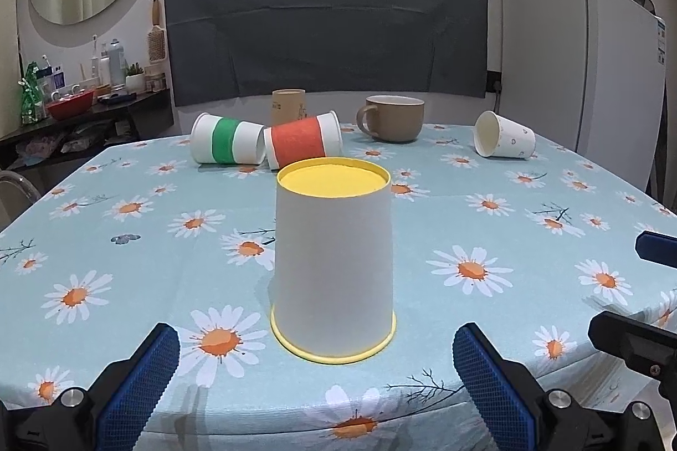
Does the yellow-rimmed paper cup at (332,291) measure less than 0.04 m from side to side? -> no
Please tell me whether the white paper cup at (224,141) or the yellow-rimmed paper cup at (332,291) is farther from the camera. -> The white paper cup, it's more distant.
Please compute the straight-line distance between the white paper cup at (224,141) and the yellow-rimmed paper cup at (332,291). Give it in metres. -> Approximately 0.323 m.
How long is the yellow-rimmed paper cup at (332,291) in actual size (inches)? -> 4.3 in, roughly.
